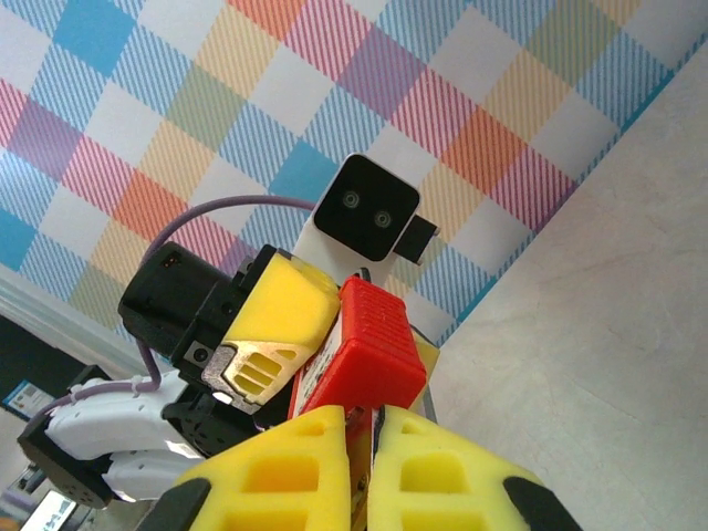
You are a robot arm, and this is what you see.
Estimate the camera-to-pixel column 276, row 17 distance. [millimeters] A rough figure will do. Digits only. 563
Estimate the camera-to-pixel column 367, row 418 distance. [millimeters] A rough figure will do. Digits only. 83
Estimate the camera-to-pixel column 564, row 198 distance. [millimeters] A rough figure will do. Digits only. 613
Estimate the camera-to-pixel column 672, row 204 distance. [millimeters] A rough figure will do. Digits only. 392
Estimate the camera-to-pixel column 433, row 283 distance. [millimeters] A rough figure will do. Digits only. 660
